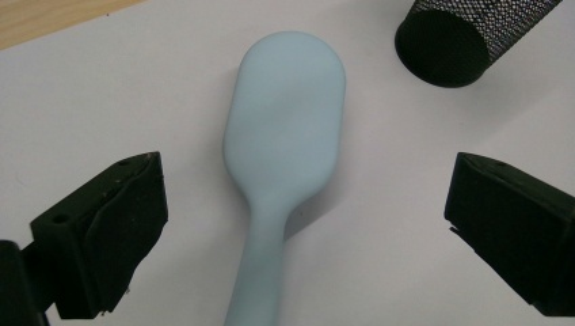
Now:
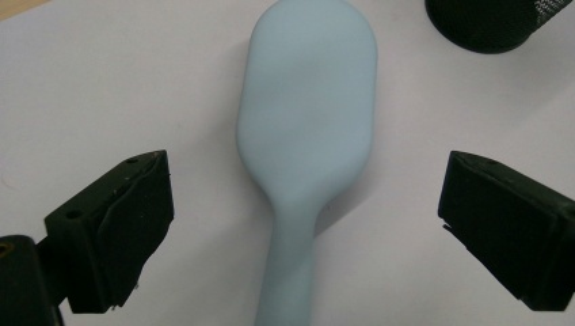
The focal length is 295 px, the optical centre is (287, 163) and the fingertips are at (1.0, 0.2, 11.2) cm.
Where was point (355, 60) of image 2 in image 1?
[326, 88]
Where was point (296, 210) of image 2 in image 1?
[270, 210]
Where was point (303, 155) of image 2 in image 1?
[277, 163]
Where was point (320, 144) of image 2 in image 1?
[293, 155]
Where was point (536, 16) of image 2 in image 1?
[488, 55]
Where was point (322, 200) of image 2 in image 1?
[293, 203]
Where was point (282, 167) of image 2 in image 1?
[260, 174]
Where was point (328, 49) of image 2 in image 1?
[305, 78]
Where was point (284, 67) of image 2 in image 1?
[266, 90]
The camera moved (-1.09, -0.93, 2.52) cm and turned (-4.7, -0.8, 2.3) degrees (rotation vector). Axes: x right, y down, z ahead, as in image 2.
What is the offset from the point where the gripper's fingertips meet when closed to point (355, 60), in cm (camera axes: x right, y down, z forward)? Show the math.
Same point in image 1: (326, 88)
Lens distortion: small
Corrected for the turn = (326, 88) rotated by (4.7, 0.8, -2.3) degrees = (328, 60)
Parallax in x = 328 - 355 = -27 px
Pixels from centre = 328 - 287 = 41 px
Depth = (focal length · move right - pixels from centre · move ahead) / parallax = (295 · (-1.09) - 41 · 2.52) / (-27) = (-321.55 - 103.32) / (-27) = -424.87 / (-27) = 15.7 cm
Right of the camera = (x - centre x) · depth / focal length = (355 - 287) · 15.7 / 295 = 3.6 cm
Down from the camera = (y - centre y) · depth / focal length = (60 - 163) · 15.7 / 295 = -5.5 cm
From the fingertips = (right, down, depth) - fingertips = (3.6, -5.5, 15.7) - (1.0, 0.2, 11.2) = (2.6, -5.7, 4.5) cm
Between the fingers? no
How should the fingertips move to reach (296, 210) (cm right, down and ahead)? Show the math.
Same point in image 1: (270, 210)
Lens distortion: small
Corrected for the turn = (270, 210) rotated by (4.7, 0.8, -2.3) degrees = (276, 186)
Parallax in y = 186 - 210 = -24 px
Pixels from centre = 186 - 163 = 23 px
Depth = (focal length · move down - pixels from centre · move ahead) / parallax = (295 · (-0.93) - 23 · 2.52) / (-24) = (-274.35 - 57.96) / (-24) = -332.31 / (-24) = 13.8 cm
Right of the camera = (x - centre x) · depth / focal length = (296 - 287) · 13.8 / 295 = 0.4 cm
Down from the camera = (y - centre y) · depth / focal length = (210 - 163) · 13.8 / 295 = 2.2 cm
From the fingertips = (right, down, depth) - fingertips = (0.4, 2.2, 13.8) - (1.0, 0.2, 11.2) = (-0.6, 2.0, 2.6) cm
Between the fingers? no
